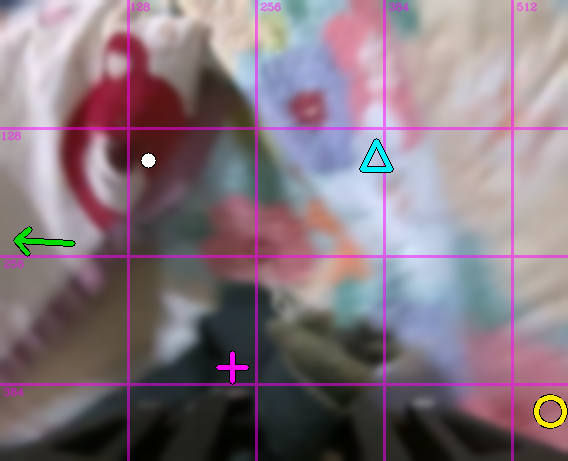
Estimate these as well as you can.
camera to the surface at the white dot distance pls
462 mm
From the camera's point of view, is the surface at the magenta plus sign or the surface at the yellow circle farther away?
the surface at the magenta plus sign
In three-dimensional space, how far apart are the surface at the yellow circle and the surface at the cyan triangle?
230 mm
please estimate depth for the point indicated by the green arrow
506 mm
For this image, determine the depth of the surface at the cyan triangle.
318 mm
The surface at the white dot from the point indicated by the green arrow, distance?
261 mm
